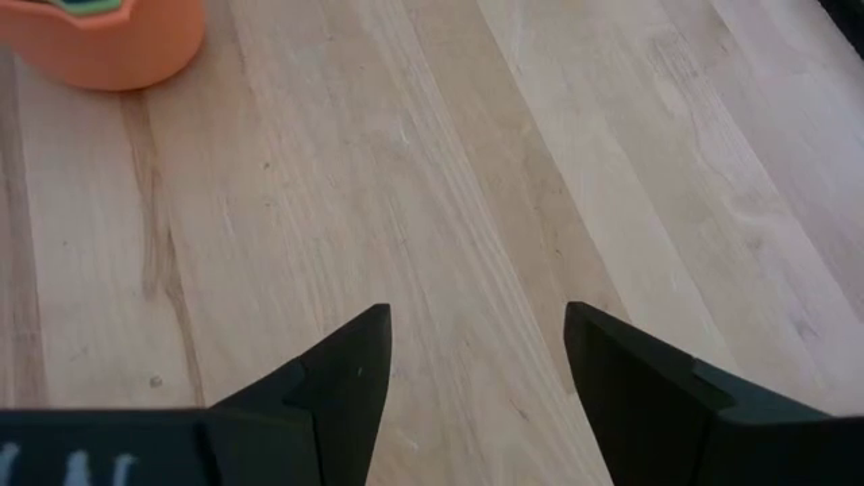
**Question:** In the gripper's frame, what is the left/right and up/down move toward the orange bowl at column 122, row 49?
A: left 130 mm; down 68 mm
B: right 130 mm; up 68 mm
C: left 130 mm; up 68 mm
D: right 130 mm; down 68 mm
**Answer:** C

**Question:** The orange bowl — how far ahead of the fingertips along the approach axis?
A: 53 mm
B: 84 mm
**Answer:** B

